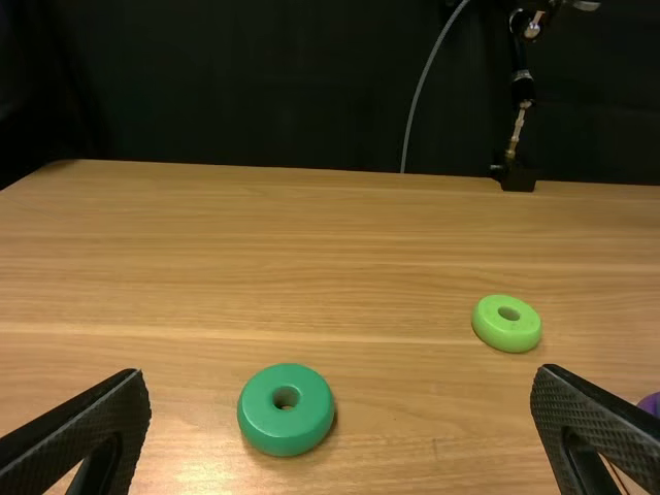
please estimate depth for the surface at (101, 23)
Use mm.
593

please estimate depth for the surface at (168, 224)
Use mm.
447

please estimate depth for the surface at (393, 269)
Use mm.
395

please estimate depth for the surface at (239, 81)
Use mm.
645

